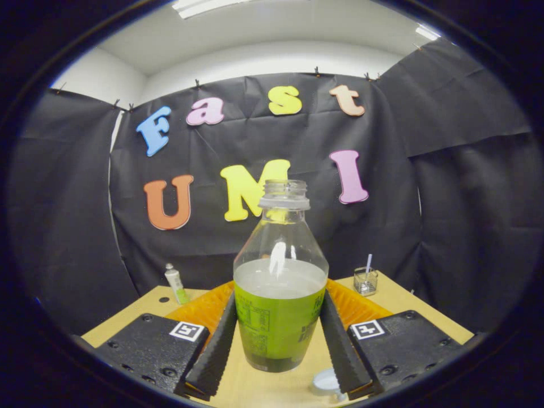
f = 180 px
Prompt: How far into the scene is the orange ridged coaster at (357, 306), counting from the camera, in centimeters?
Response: The camera is separated from the orange ridged coaster at (357, 306) by 8.7 cm.

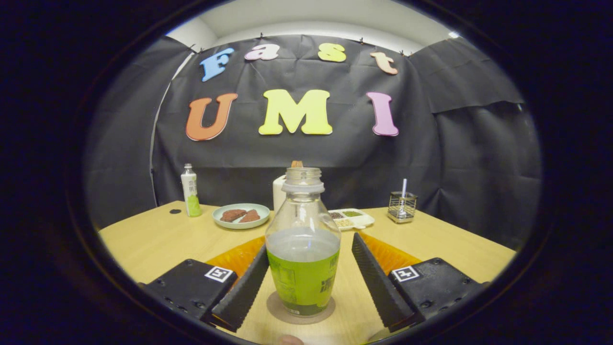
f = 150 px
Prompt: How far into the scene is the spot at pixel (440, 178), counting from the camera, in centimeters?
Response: The camera is separated from the spot at pixel (440, 178) by 70.9 cm.

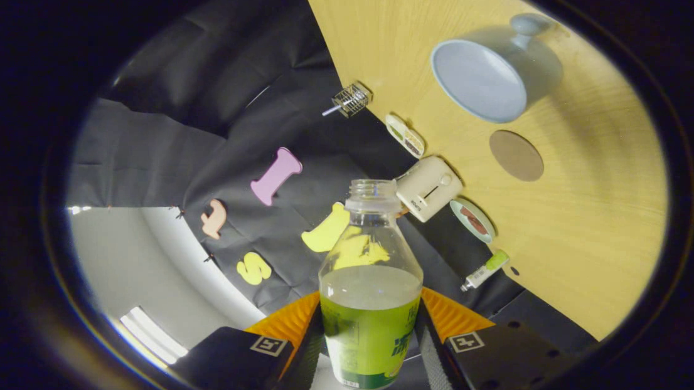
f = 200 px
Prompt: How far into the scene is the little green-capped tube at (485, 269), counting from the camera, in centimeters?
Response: The camera is separated from the little green-capped tube at (485, 269) by 52.0 cm.

